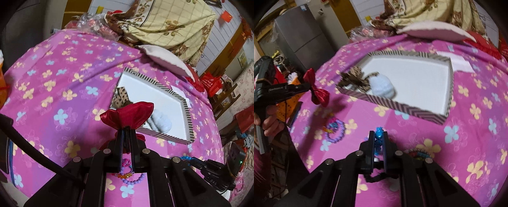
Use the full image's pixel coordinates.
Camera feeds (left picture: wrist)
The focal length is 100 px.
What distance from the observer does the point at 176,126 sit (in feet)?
1.143

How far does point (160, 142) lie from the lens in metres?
0.281

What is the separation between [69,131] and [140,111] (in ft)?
0.576

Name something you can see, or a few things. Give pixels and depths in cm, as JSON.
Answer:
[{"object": "pink flowered bedspread", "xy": [55, 76], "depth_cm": 25.0}]

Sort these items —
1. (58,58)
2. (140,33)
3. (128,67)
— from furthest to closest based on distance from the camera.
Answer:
(140,33) > (128,67) > (58,58)

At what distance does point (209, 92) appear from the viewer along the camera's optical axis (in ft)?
3.149

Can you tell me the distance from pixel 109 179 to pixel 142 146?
157 millimetres

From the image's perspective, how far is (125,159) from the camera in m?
0.208

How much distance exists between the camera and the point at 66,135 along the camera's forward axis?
0.619ft

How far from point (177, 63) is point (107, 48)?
431 millimetres

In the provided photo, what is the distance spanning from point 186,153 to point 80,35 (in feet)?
2.861

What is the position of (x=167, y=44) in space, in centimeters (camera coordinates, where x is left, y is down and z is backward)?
(-36.4, -55.6, -69.7)

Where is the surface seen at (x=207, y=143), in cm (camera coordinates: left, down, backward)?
(-45.8, 20.7, -38.9)

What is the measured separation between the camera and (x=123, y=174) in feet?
0.606

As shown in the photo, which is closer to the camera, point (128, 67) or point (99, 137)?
point (99, 137)

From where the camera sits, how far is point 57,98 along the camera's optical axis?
0.219 meters

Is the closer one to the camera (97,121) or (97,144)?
(97,144)

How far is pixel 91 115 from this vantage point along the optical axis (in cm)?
24.0
